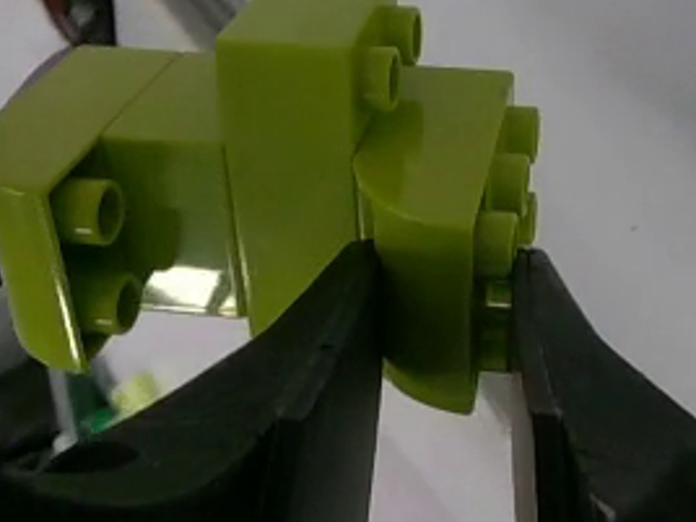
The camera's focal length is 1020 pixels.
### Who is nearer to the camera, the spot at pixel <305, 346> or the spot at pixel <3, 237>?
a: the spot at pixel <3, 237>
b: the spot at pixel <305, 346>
b

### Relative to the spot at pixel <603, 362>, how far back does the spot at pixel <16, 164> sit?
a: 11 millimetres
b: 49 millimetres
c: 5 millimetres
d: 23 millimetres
b

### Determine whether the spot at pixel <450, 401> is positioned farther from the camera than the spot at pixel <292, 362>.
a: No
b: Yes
b

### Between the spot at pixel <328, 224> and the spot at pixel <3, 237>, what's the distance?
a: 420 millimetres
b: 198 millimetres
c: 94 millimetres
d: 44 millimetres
d

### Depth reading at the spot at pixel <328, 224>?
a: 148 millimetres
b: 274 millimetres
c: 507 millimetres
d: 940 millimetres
a

